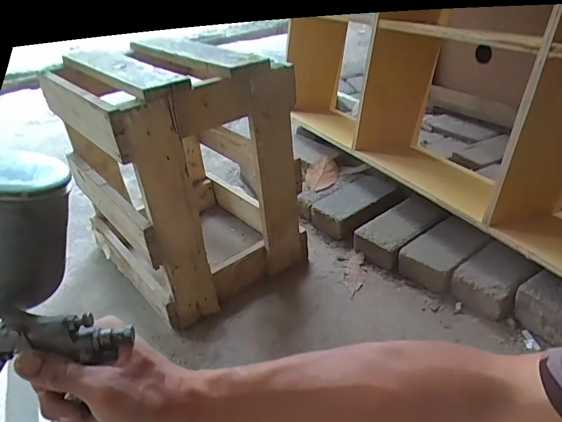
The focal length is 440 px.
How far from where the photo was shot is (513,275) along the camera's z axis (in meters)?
0.74

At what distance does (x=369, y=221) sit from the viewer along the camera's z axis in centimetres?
96.2

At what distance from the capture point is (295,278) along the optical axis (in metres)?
0.90

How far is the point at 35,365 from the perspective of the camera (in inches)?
12.76

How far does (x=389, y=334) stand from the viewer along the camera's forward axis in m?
0.76

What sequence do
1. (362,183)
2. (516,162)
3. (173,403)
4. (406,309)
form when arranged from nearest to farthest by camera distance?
(173,403) → (516,162) → (406,309) → (362,183)

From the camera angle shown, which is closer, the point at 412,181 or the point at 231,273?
the point at 231,273

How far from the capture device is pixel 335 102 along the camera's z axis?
4.415 feet

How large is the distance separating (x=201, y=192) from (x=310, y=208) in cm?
29.7

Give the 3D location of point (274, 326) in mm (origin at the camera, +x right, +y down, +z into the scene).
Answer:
(-11, 214, 809)

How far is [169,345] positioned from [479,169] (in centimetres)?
80.9

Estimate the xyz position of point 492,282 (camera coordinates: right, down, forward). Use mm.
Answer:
(359, 121, 743)

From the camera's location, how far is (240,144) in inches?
36.75

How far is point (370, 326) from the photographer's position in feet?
2.56

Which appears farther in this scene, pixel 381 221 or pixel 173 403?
pixel 381 221

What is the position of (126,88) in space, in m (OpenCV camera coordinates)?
(-0.225, -0.179, 0.638)

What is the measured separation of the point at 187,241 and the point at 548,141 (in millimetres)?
614

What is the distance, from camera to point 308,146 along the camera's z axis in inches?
49.58

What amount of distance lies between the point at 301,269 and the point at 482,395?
1.999 feet

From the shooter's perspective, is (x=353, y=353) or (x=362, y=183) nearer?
(x=353, y=353)

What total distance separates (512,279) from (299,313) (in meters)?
0.38

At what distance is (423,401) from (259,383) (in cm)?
12.9

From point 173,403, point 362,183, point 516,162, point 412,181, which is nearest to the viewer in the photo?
point 173,403
